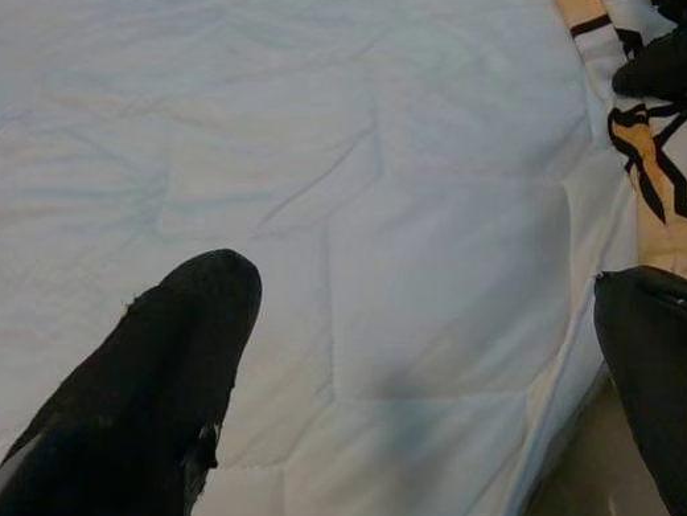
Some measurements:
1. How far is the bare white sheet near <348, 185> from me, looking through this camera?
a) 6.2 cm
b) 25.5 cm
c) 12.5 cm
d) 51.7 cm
b
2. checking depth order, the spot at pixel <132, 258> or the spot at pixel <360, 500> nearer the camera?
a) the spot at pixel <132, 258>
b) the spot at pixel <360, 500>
b
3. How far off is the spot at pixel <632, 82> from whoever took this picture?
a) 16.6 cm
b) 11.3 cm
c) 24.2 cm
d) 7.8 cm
c
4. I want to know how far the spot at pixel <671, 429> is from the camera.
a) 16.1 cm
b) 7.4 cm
b
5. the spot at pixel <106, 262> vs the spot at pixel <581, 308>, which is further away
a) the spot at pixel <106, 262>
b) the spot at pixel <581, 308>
a
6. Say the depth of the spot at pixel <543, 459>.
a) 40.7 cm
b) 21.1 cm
b
